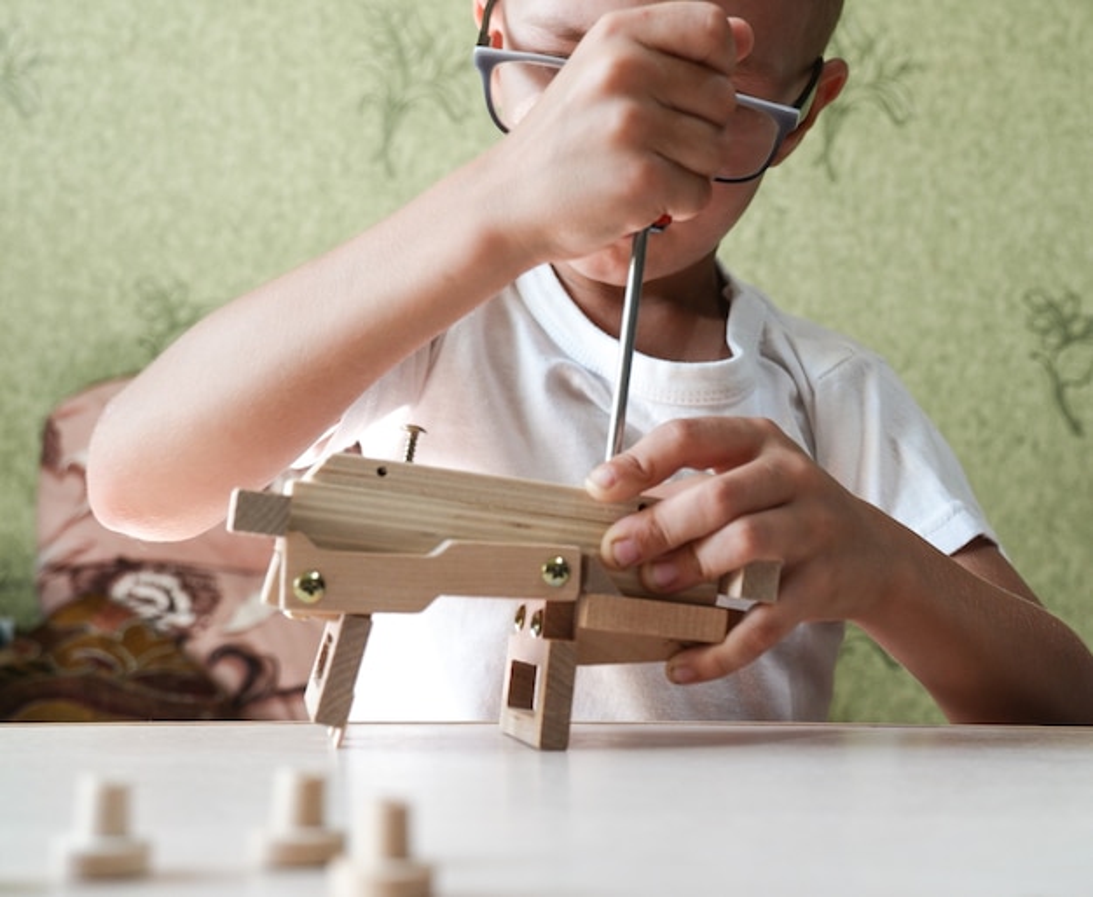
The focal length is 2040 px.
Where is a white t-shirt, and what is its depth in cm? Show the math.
Pixel: (561, 433)
Edges: (325, 449), (938, 433)
Apparent size = √((938 - 325)² + (449 - 433)²) = 613 px
True size ≈ 27.0 cm
Distance from the camera = focal length · true size / apparent size = 2040 · 27.0 / 613 = 89.9 cm
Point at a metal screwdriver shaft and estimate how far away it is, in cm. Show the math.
Pixel: (627, 344)
Edges: (610, 459), (641, 231)
Apparent size = √((641 - 610)² + (459 - 231)²) = 230 px
True size ≈ 8.0 cm
Distance from the camera = focal length · true size / apparent size = 2040 · 8.0 / 230 = 71.0 cm
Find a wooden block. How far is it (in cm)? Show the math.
Pixel: (419, 575)
Edges: (283, 582), (580, 571)
Apparent size = √((580 - 283)² + (582 - 571)²) = 297 px
True size ≈ 9.4 cm
Distance from the camera = focal length · true size / apparent size = 2040 · 9.4 / 297 = 64.6 cm
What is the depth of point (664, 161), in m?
0.694
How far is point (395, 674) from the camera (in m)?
0.870
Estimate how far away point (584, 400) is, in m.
0.900
